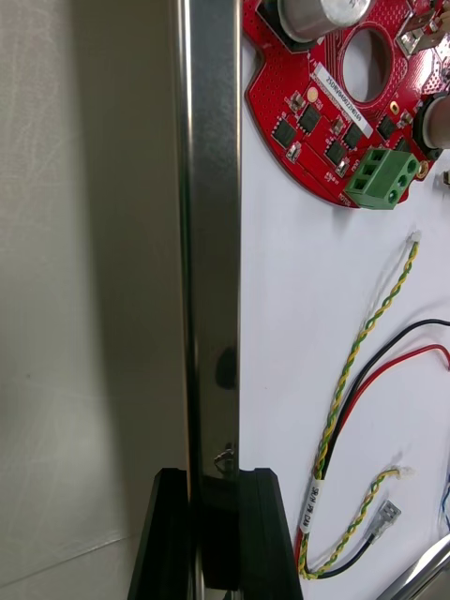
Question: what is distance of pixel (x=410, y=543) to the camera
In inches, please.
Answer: ~9.4 in

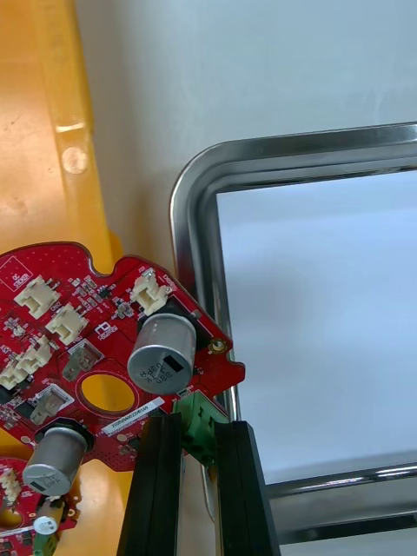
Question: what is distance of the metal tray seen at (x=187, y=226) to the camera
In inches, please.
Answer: ~7.6 in

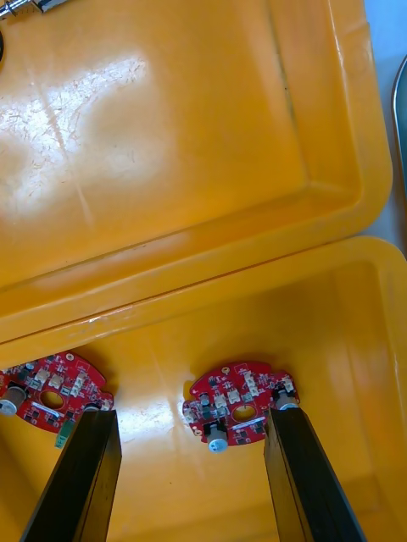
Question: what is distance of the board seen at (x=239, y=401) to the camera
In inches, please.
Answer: ~10.3 in

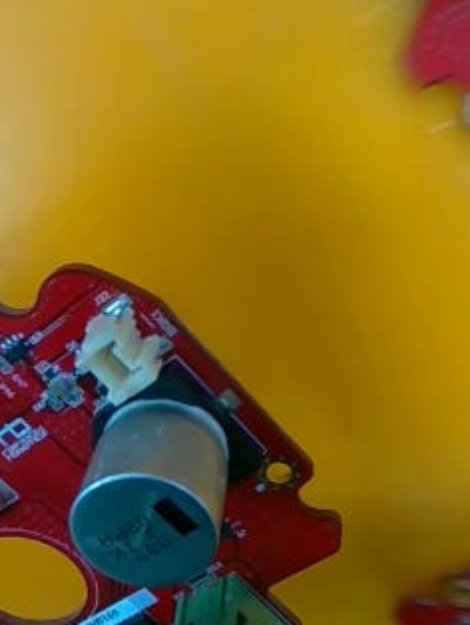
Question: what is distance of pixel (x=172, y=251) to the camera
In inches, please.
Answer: ~5.3 in

